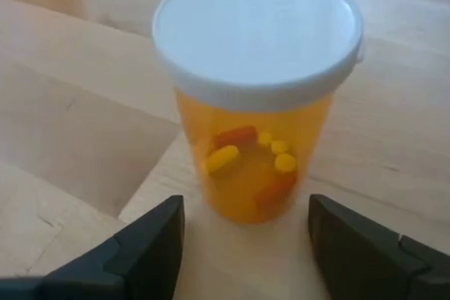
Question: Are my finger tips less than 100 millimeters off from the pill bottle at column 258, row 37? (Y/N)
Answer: Y

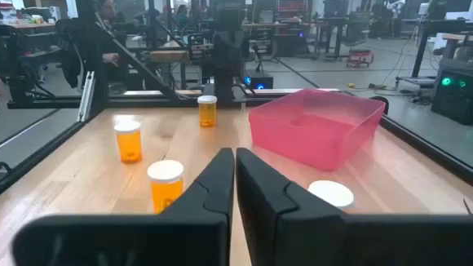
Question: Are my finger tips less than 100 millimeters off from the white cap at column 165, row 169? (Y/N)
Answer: N

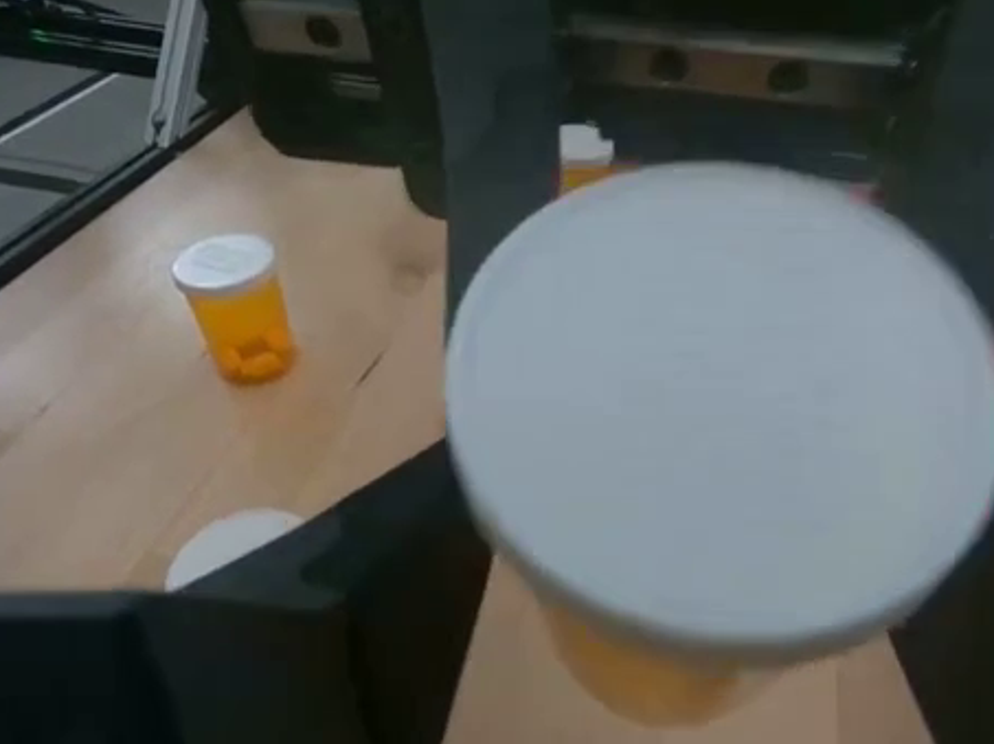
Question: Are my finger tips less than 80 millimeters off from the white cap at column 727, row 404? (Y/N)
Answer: Y

